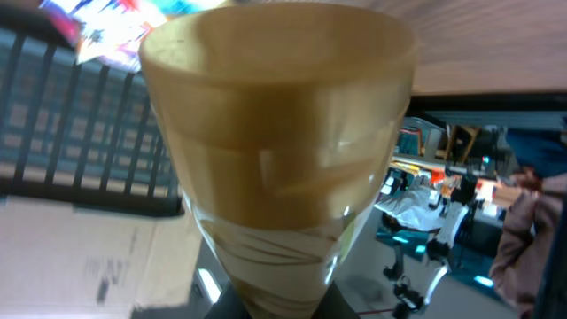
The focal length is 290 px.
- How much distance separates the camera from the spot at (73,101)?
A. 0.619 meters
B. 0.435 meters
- B
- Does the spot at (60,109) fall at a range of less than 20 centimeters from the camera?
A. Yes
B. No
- B
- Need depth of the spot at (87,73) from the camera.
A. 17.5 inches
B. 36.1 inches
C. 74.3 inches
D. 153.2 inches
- A
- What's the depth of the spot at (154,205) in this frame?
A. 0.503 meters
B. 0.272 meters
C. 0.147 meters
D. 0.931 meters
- A
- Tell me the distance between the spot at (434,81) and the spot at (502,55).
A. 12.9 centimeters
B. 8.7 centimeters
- B
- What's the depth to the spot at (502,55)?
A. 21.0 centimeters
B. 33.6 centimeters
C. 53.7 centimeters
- A
